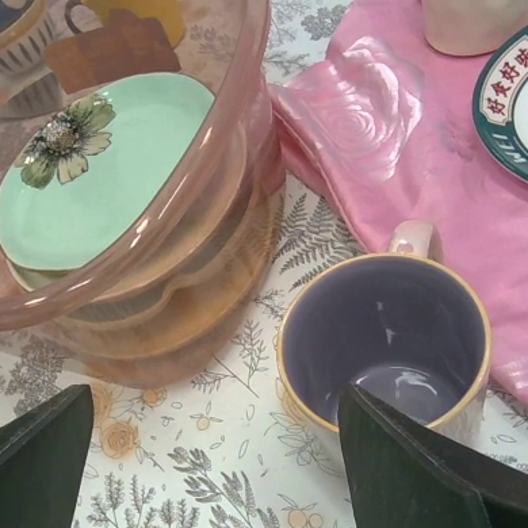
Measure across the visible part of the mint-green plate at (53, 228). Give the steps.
Actual span ≈ 19.8 cm
Edge pixels: (9, 258), (190, 77)
Apparent span = √((190 - 9)² + (258 - 77)²) = 256 px
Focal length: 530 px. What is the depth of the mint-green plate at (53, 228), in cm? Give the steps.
Depth = focal length × actual span / apparent span = 530 × 19.8 / 256 = 41.0 cm
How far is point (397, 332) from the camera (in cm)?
27.4
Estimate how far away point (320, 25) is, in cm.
52.4
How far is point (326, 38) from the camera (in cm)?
51.0
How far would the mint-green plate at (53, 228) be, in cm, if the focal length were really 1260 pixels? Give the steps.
Depth = focal length × actual span / apparent span = 1260 × 19.8 / 256 = 97.5 cm
